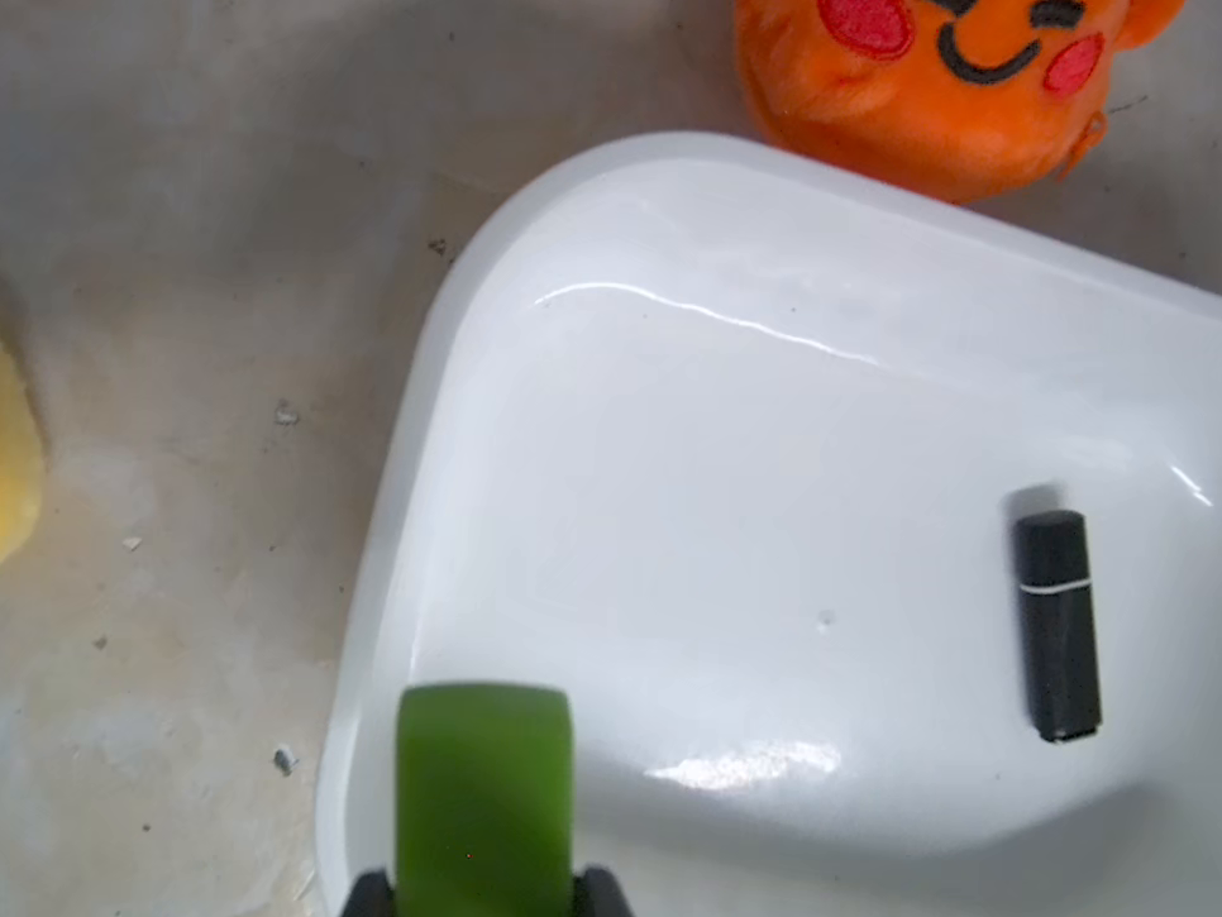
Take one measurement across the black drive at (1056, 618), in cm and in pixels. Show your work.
Physical size ≈ 5.7 cm
Edges: (1047, 510), (1067, 741)
Size in pixels = √((1067 - 1047)² + (741 - 510)²) = 232 px
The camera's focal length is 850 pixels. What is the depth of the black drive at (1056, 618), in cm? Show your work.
Depth = focal length × physical size / size in pixels = 850 × 5.7 / 232 = 20.9 cm
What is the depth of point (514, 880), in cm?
7.8
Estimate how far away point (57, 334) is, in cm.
19.7
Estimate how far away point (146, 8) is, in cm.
19.6
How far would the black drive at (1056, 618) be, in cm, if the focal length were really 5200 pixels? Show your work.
Depth = focal length × physical size / size in pixels = 5200 × 5.7 / 232 = 127.8 cm
